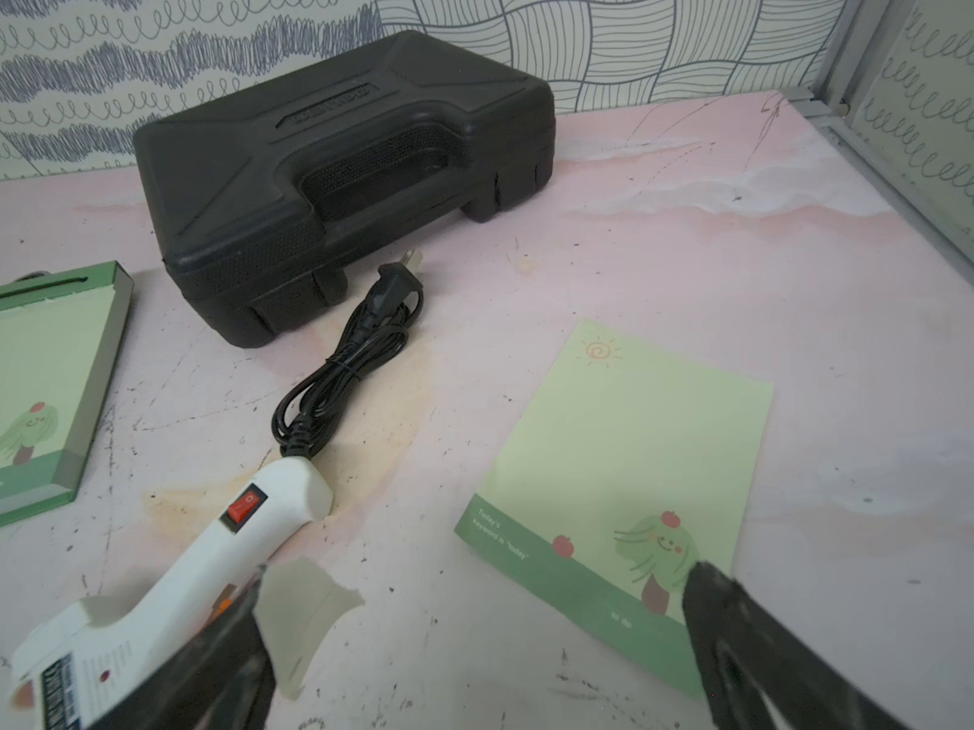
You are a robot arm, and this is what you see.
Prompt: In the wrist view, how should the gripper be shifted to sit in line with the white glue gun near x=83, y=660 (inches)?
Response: left 5.0, down 2.0

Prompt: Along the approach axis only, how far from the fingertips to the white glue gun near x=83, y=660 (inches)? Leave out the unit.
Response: 0.5

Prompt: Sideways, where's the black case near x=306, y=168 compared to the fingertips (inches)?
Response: left 3.8

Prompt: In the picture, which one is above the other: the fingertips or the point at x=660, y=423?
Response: the point at x=660, y=423

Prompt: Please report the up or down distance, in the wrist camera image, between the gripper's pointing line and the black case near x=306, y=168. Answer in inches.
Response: up 2.9

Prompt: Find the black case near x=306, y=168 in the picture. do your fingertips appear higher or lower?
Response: lower

